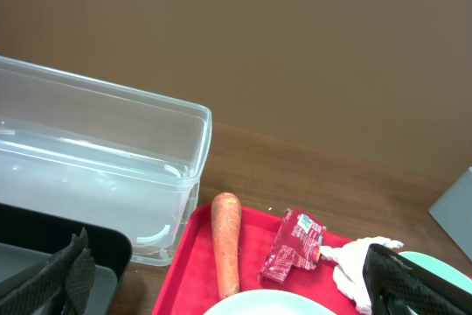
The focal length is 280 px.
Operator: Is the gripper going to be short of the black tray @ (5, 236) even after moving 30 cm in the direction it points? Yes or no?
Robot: no
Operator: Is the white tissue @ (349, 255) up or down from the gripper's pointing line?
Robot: down
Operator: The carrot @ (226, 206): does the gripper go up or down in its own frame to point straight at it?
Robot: down
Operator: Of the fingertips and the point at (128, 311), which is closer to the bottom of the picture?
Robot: the point at (128, 311)
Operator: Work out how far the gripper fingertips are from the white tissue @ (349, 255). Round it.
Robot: 27 cm
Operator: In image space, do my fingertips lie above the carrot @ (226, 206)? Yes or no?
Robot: no
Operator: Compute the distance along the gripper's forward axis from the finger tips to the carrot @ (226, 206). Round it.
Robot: 20 cm
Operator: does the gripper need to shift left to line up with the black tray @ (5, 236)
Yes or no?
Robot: yes
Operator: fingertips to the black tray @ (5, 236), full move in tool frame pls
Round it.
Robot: left by 20 cm, down by 10 cm, forward by 13 cm
